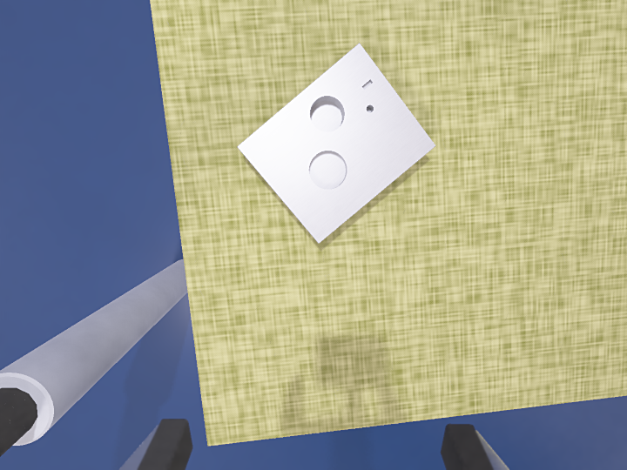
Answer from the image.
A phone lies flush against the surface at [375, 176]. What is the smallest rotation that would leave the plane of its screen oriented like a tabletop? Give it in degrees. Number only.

0

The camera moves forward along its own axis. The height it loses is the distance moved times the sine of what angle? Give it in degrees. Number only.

82

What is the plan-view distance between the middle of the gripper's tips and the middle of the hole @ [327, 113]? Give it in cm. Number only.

14

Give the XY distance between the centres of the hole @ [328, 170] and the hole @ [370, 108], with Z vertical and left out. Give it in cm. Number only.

8

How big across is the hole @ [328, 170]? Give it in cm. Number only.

4

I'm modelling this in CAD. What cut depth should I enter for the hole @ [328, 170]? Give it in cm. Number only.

1

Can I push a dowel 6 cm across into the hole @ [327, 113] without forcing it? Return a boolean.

False

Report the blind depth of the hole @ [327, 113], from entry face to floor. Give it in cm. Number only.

2

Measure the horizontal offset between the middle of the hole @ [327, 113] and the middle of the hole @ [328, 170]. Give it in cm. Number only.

6

